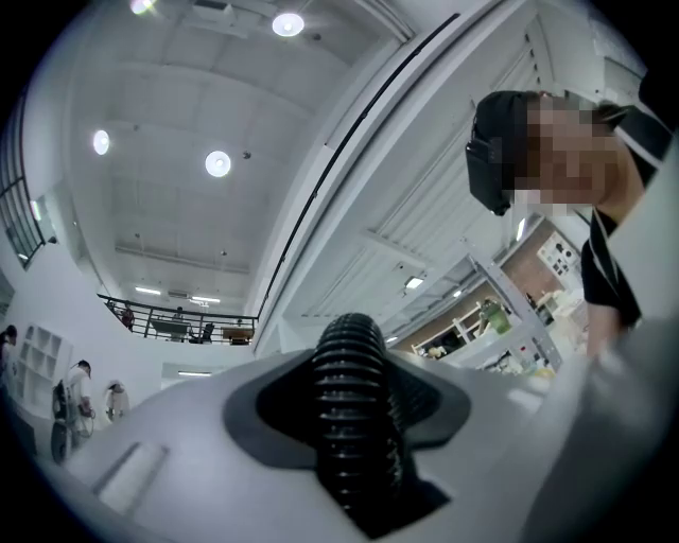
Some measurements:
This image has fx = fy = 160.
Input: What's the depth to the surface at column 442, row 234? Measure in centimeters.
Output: About 240.5 centimeters.
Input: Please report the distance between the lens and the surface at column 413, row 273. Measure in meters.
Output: About 3.002 meters.
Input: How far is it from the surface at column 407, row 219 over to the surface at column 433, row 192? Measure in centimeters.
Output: About 46.4 centimeters.
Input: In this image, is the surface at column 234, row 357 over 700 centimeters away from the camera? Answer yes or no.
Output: No.
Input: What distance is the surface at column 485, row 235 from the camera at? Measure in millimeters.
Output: About 2809 millimeters.
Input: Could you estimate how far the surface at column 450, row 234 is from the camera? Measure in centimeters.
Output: About 247.1 centimeters.
